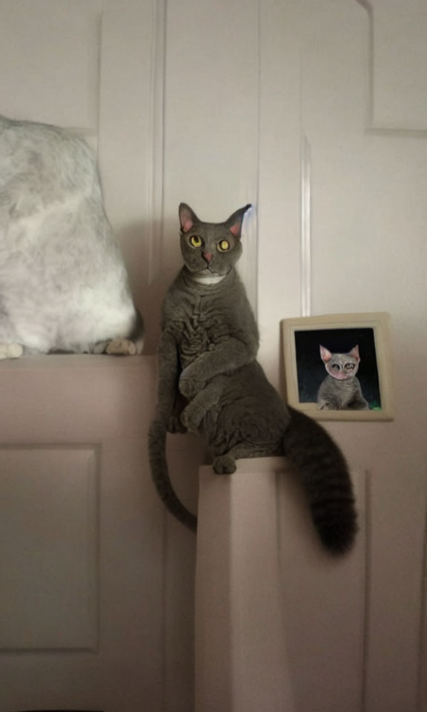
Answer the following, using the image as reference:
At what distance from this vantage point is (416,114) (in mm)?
1287

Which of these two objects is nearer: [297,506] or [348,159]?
[297,506]

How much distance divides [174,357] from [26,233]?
1.35ft

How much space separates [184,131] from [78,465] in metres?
0.81

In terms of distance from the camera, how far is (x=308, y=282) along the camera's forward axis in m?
1.28

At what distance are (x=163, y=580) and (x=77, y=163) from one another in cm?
94

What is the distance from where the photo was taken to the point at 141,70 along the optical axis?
1261 mm

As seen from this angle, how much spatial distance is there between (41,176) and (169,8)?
0.53 meters

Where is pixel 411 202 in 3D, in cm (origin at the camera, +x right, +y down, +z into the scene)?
(48, -37, 129)

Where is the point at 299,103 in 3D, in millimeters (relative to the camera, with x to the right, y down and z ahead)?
(206, -607, 1276)

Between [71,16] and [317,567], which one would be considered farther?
[71,16]

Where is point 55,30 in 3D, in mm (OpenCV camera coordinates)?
(-376, -772, 1260)

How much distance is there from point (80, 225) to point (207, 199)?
315 millimetres

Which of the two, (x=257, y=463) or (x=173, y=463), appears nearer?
(x=257, y=463)

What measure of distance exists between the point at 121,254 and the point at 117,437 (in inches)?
16.4

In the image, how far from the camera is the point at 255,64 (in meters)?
1.27

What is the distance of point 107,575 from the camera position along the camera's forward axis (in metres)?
1.16

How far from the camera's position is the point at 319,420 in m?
1.16

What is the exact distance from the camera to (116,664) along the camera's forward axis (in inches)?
45.3

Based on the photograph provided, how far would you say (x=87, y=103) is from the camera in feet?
4.15

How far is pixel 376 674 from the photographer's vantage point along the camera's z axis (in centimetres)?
103
